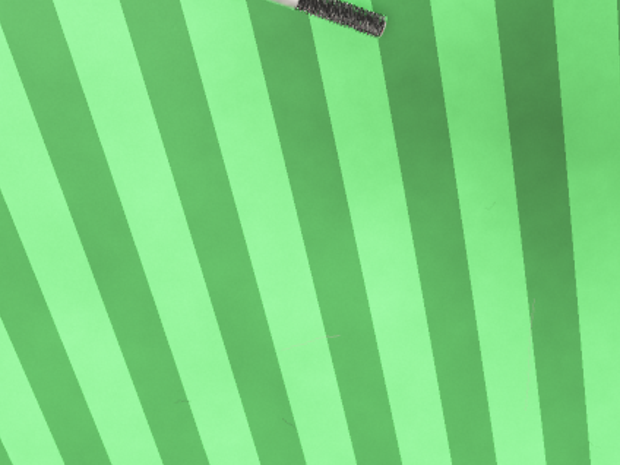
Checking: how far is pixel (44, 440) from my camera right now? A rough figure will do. 39 centimetres
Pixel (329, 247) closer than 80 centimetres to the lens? yes
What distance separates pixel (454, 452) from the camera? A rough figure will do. 41 centimetres
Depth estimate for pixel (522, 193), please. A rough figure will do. 35 centimetres
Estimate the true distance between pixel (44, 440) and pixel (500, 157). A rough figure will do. 21 centimetres
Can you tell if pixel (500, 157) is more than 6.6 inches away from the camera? yes
